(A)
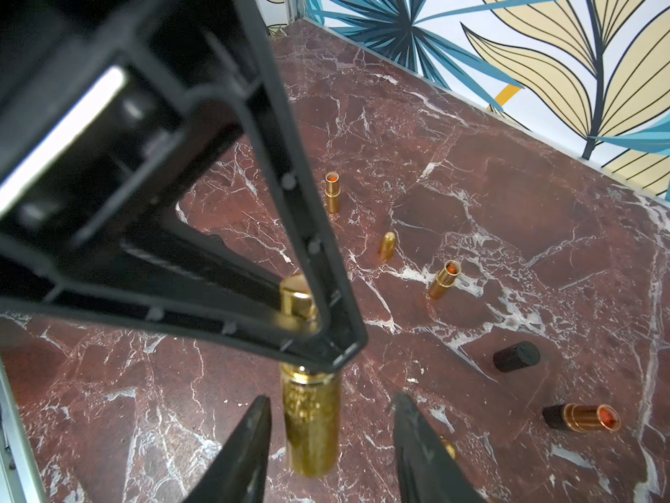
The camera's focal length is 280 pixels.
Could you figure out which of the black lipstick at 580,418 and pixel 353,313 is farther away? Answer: The black lipstick at 580,418
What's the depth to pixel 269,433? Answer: Around 9.3 cm
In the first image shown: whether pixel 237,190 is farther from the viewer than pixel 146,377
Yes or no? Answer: Yes
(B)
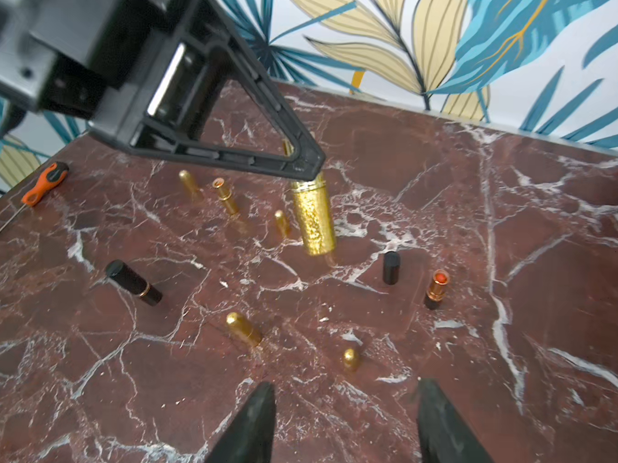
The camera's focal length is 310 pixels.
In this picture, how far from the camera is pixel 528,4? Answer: Around 38.6 cm
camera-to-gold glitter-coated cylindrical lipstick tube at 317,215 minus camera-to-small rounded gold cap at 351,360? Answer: Around -15.3 cm
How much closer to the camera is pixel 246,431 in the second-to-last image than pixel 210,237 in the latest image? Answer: 40.0 cm
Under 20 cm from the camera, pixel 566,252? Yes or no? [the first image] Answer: No
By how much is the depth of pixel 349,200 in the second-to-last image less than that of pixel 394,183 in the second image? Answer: 7.2 cm
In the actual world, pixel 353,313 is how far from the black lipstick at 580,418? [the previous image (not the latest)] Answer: Around 28.1 cm
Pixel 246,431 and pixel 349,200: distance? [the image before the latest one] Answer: Around 34.6 cm
